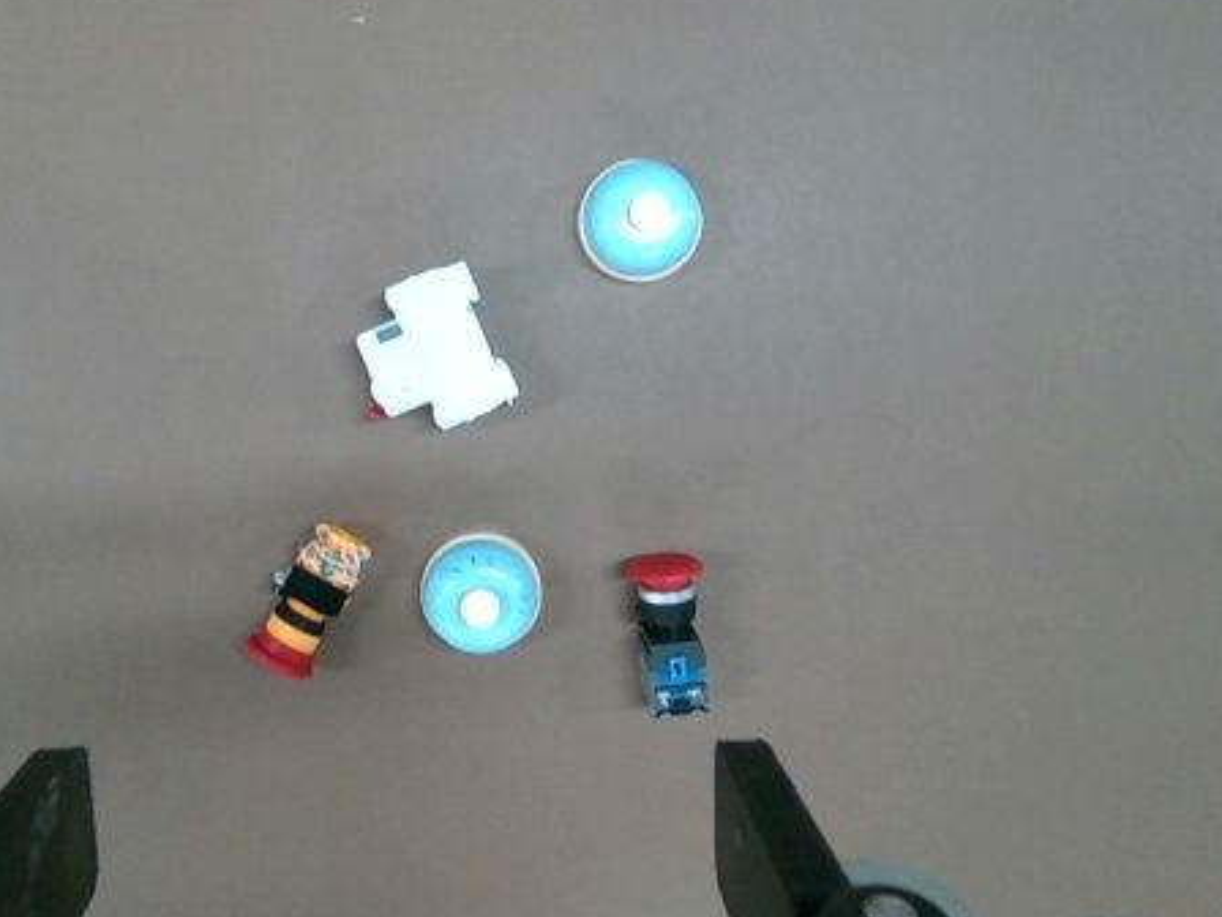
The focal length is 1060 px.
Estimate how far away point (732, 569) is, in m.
0.569
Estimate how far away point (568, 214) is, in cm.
56.4
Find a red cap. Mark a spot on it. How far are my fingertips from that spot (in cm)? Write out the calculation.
Where the fingertips would meet: pixel (403, 762), depth ≈ 16.4 cm
Red cap: pixel (664, 571), depth ≈ 53.9 cm
Ahead = object depth − fingertip depth = 53.9 − 16.4 = 37.5 cm
Right of the fingertips ≈ 10.8 cm
Down from the fingertips ≈ 3.9 cm
Straight-line distance = √(ahead² + right² + down²) = √(37.5² + 10.8² + 3.9²) = 39.2 cm
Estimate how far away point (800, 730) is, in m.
0.572
